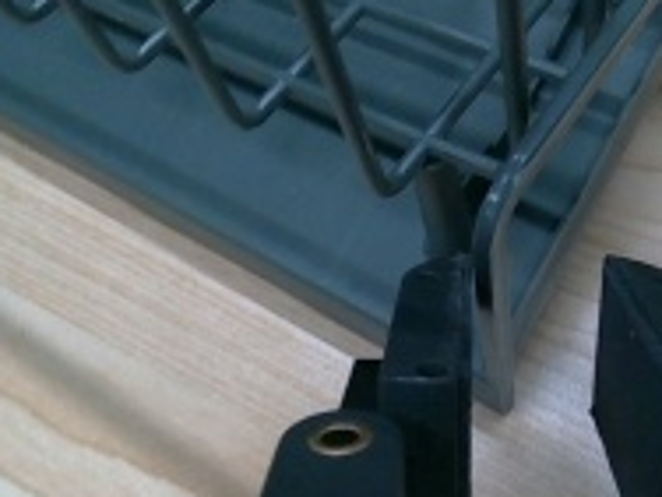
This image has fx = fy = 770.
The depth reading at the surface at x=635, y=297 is 8.4 cm.
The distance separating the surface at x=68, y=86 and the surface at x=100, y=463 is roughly 8.3 cm.
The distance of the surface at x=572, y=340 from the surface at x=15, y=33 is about 14.5 cm.
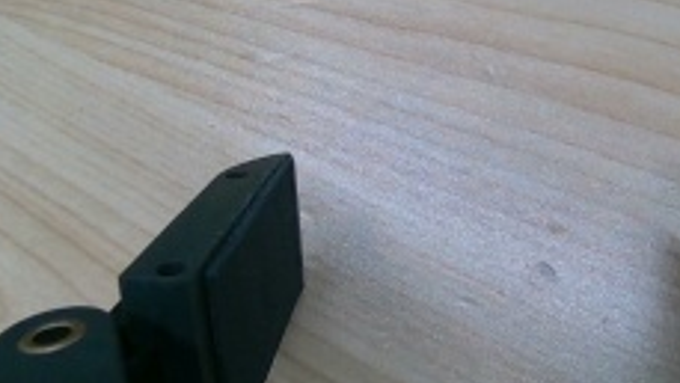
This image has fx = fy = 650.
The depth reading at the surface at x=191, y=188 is 12.1 cm.
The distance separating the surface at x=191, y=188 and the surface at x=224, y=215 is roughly 4.5 cm.
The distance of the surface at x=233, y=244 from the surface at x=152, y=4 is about 8.7 cm.
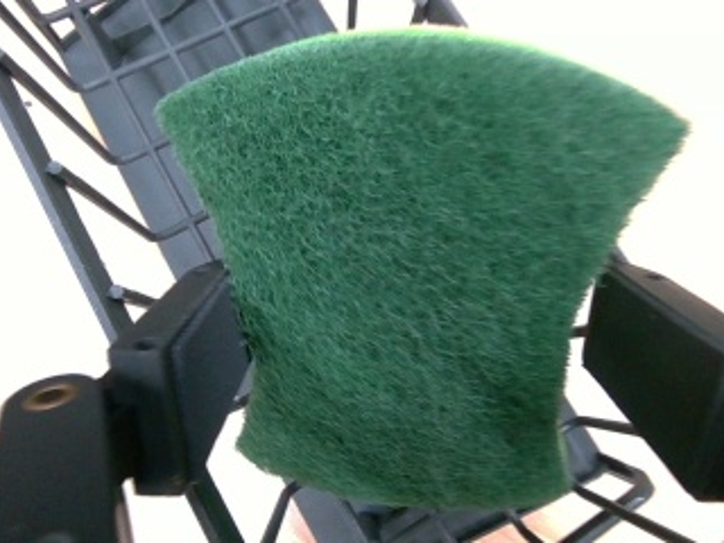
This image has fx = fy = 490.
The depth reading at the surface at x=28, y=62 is 20.4 cm.
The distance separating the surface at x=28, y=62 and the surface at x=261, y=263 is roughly 19.2 cm.
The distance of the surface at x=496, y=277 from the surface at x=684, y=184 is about 18.9 cm.
